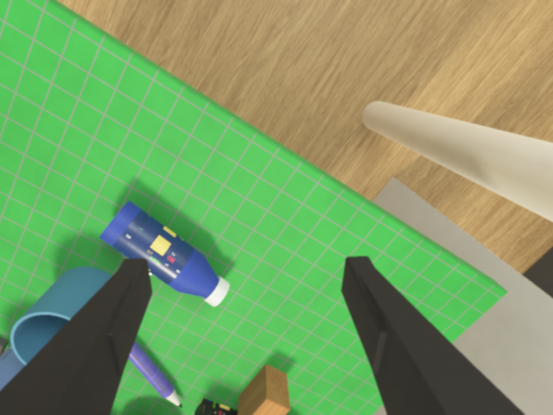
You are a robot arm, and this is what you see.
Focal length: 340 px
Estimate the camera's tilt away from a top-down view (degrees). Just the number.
22
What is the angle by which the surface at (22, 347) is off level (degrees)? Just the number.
90
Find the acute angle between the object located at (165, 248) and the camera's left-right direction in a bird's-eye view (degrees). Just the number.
42
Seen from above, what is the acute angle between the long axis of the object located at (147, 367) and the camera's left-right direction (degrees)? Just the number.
63
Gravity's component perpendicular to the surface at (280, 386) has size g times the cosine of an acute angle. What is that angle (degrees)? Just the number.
90
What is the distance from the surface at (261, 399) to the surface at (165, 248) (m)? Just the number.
0.220
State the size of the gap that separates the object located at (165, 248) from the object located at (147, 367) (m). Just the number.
0.105
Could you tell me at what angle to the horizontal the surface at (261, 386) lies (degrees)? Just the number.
90
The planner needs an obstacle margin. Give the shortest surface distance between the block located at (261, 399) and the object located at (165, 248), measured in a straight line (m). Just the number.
0.127
